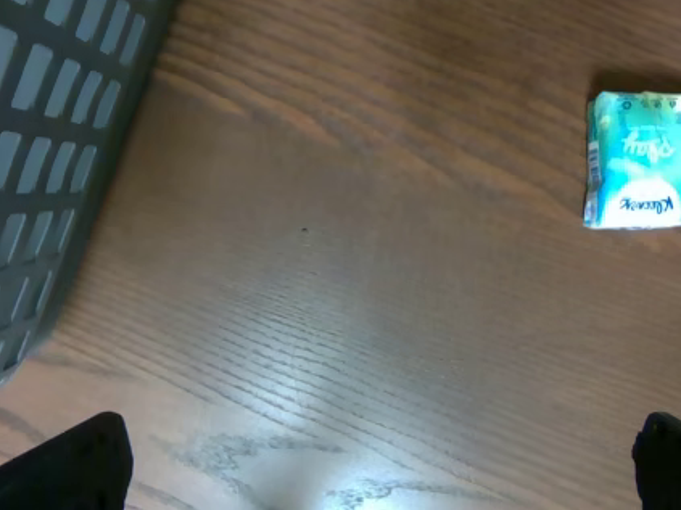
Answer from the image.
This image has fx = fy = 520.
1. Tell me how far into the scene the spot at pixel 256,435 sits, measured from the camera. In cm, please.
34.3 cm
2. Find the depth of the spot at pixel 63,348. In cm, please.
35.2 cm
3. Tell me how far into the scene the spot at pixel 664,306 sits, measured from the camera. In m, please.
0.308 m
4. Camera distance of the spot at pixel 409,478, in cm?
33.4 cm
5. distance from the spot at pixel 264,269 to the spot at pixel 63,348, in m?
0.144 m
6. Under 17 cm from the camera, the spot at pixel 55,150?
Nope
